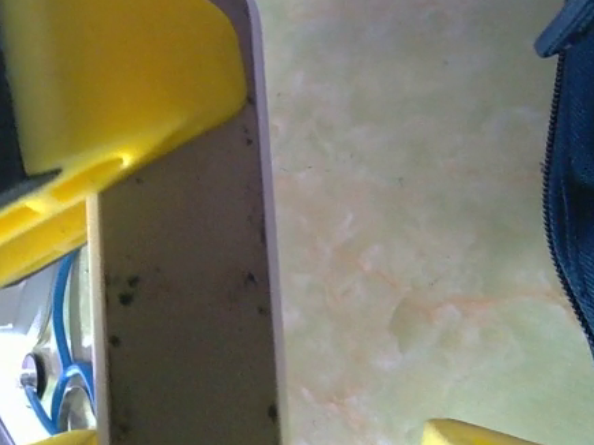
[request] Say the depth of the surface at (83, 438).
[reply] 8.1 centimeters from the camera.
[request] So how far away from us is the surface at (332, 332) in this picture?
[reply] Estimated at 22.9 centimeters.
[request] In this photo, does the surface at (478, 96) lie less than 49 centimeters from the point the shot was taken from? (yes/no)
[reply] yes
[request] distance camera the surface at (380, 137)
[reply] Around 22.7 centimeters.
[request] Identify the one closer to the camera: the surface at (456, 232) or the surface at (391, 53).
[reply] Looks like the surface at (456, 232).
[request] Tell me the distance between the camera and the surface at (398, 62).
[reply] Looks like 22.7 centimeters.
